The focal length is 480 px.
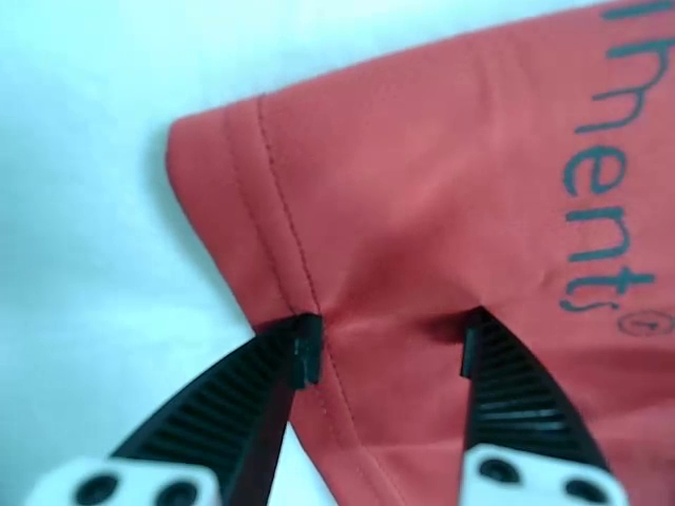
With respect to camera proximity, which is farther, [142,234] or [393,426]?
[393,426]

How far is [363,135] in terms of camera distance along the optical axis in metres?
0.097

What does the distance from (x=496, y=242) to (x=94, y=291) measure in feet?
0.357

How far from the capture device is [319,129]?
0.317 ft

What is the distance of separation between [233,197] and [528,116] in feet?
0.210

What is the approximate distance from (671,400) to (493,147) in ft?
0.329

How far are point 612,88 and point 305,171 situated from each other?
62 millimetres

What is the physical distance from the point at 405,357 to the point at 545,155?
65 mm

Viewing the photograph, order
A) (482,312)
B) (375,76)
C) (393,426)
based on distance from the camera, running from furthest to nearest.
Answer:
(393,426) → (482,312) → (375,76)

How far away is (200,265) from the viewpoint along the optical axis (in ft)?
0.431

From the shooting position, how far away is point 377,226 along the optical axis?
0.105m

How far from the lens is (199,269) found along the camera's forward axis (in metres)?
0.132

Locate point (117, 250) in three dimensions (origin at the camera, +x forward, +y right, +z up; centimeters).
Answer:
(12.8, -5.9, 0.1)

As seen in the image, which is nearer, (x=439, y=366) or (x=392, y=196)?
(x=392, y=196)

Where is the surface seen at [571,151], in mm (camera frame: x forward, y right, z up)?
(98, 48, 21)

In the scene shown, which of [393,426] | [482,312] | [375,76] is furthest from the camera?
[393,426]

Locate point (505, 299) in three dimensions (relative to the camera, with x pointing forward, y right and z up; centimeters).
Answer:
(11.9, 4.2, -1.1)

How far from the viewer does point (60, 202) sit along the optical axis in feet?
0.398

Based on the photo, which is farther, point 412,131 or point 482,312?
point 482,312

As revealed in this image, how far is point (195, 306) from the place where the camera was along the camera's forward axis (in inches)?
5.45

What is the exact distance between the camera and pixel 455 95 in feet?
0.308

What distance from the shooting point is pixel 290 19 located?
10.0 centimetres

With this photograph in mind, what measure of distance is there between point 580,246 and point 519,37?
0.157 ft
